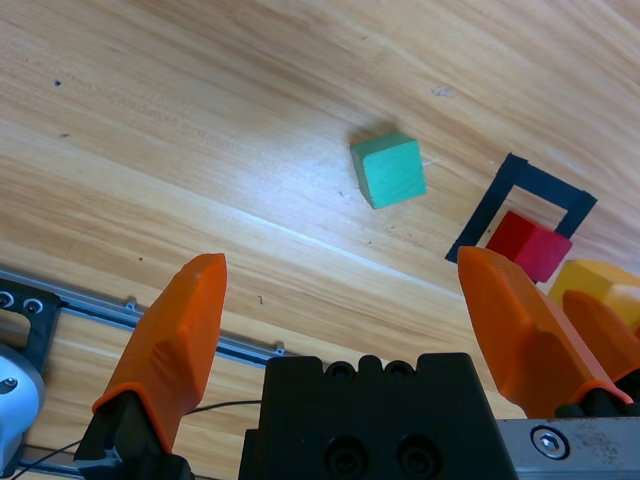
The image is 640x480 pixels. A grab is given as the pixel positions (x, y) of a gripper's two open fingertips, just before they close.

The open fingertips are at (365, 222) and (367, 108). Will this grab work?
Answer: Yes

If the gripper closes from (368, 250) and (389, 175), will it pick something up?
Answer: No

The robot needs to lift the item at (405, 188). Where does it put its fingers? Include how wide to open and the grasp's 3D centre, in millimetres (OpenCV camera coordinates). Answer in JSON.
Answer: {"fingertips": [[343, 178], [422, 153]], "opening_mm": 63, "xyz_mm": [49, -59, 300]}

